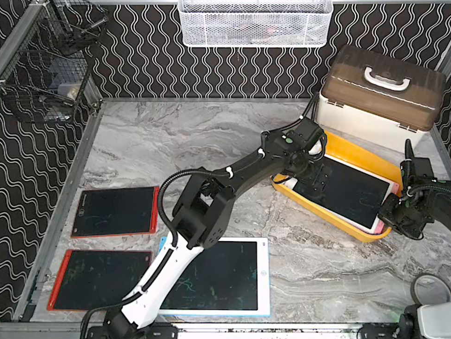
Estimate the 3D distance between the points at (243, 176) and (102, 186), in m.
0.546
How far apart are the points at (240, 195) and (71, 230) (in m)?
0.542
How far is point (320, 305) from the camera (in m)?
0.812
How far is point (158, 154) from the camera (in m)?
1.087
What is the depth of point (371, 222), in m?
0.904
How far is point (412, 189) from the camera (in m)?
0.684
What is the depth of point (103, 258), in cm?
88.0
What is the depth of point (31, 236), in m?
0.901
